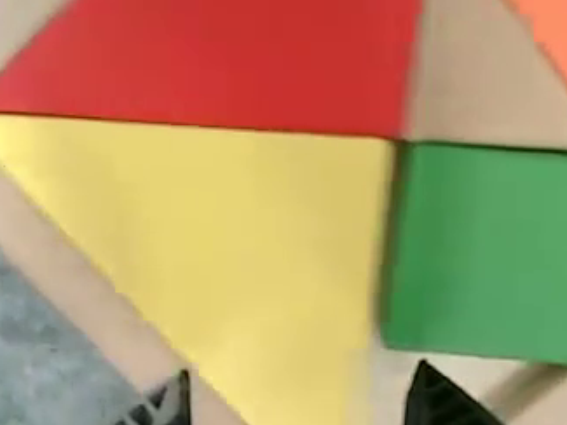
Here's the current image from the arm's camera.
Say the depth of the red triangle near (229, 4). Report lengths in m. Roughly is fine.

Close to 0.13 m.

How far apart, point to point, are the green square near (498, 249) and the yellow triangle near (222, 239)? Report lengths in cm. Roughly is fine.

They're about 5 cm apart.

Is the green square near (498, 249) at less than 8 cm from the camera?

No.

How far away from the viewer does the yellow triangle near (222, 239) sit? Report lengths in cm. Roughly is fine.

Somewhere near 13 cm.

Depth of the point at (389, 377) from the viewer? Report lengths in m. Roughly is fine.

That's 0.14 m.

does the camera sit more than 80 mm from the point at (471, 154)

Yes.

